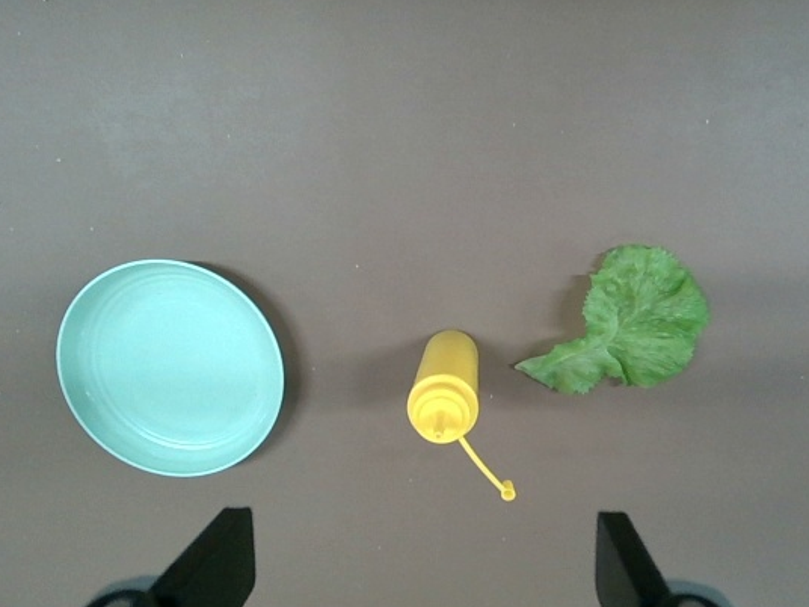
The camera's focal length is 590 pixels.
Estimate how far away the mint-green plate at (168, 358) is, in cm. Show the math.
True size ≈ 19.8 cm
Edges: (87, 285), (253, 450)
Apparent size = √((253 - 87)² + (450 - 285)²) = 234 px
Distance from the camera = focal length × true size / apparent size = 590 × 19.8 / 234 = 49.9 cm
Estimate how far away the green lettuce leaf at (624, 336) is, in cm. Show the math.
True size ≈ 14.1 cm
Edges: (578, 393), (682, 266)
Apparent size = √((682 - 578)² + (393 - 266)²) = 164 px
Distance from the camera = focal length × true size / apparent size = 590 × 14.1 / 164 = 50.7 cm
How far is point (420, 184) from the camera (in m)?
0.489
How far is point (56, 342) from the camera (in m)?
0.526
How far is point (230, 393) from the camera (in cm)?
52.7
